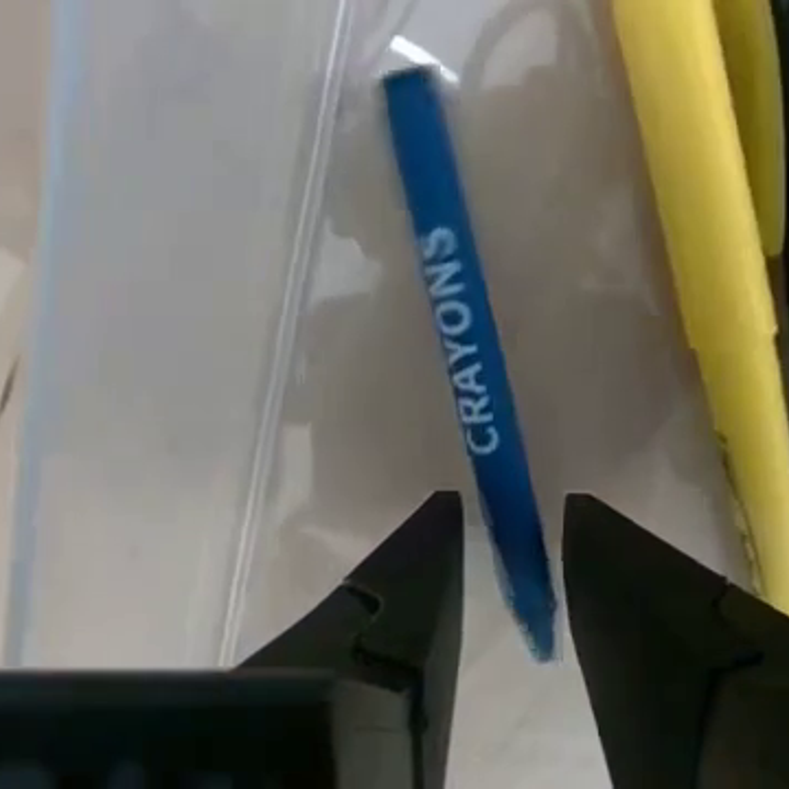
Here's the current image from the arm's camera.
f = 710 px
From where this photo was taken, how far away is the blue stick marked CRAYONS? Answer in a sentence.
Looking through the camera, the blue stick marked CRAYONS is about 9.3 centimetres away.
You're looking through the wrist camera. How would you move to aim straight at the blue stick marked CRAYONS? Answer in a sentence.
The end effector points straight at the blue stick marked CRAYONS after shifting 0.9 centimetres to the left and 3.1 centimetres up.
